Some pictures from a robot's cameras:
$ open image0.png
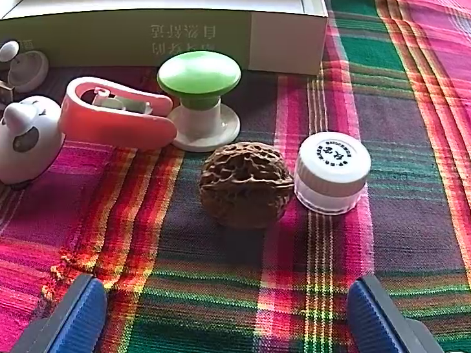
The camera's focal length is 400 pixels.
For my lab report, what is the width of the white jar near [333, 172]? Around 2.6 cm, I'd say.
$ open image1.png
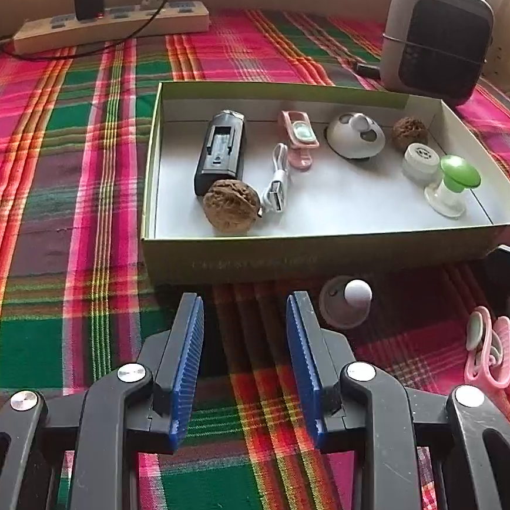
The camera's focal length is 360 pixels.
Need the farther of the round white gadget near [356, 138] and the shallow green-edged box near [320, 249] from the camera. The round white gadget.
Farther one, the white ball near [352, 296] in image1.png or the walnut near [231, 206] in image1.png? The walnut is the more distant one.
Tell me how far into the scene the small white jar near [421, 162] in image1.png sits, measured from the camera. The small white jar near [421, 162] in image1.png sits about 23.6 cm away.
